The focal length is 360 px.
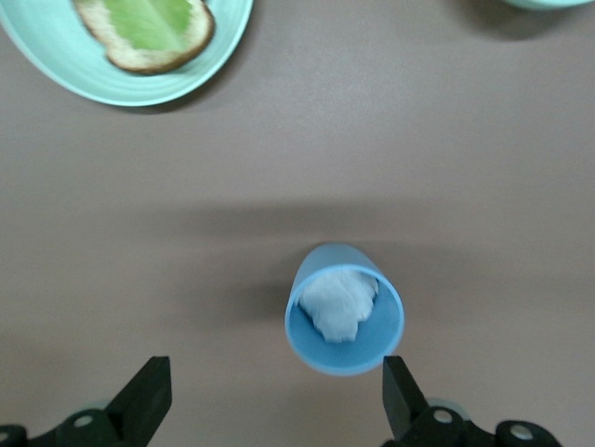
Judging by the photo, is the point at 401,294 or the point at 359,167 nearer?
the point at 359,167

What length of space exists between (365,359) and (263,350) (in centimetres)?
13.5

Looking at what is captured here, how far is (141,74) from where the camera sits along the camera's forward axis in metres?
0.292

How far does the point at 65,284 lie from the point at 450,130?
38.3 cm

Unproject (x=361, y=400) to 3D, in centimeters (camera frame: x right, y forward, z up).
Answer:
(6.3, 37.1, -17.9)

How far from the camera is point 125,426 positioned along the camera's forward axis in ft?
0.371

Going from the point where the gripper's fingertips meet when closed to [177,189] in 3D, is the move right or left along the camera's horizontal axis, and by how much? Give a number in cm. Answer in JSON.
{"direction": "left", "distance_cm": 10.0}

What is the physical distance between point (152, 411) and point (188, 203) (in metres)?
0.217

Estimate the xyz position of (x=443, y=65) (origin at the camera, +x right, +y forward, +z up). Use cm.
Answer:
(11.9, 29.7, 13.4)

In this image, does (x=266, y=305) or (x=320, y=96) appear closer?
(x=320, y=96)

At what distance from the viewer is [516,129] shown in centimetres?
30.9

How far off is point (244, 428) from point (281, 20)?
1.294 feet

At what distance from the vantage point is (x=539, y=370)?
362mm

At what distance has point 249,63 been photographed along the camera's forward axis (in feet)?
0.978

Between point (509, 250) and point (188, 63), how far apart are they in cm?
32.8

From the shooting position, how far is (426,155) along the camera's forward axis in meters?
0.314

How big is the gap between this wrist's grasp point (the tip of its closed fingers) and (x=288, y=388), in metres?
0.229

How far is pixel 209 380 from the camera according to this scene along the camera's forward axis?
14.43 inches

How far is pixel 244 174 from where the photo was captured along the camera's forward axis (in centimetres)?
31.9

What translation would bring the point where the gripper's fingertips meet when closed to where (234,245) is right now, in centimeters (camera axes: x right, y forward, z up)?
(-5.0, 16.9, 4.6)

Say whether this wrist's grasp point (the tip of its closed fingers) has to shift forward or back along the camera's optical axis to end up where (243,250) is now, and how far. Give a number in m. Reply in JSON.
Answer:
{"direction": "forward", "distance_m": 0.171}

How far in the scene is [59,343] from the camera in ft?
1.174

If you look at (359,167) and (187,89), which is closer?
(187,89)

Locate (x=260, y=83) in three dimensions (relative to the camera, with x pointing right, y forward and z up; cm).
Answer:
(-3.3, 30.1, 12.1)

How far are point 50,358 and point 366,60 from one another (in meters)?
0.416
